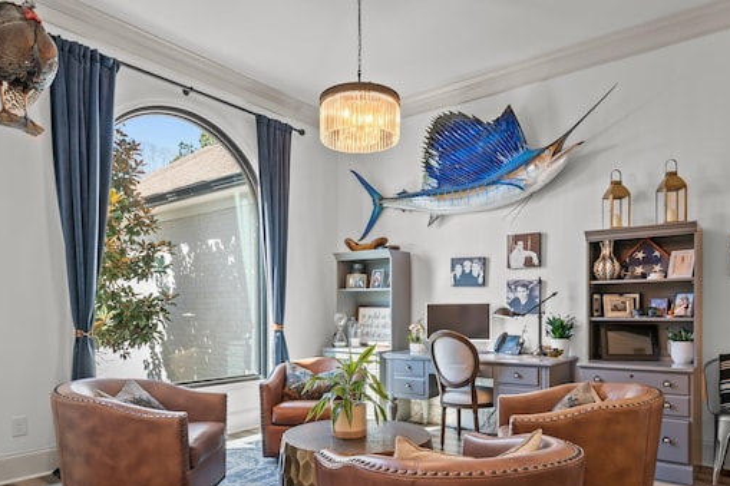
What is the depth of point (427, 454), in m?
1.744
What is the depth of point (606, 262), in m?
4.152
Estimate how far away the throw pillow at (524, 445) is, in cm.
184.3
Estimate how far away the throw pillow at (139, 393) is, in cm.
323.2
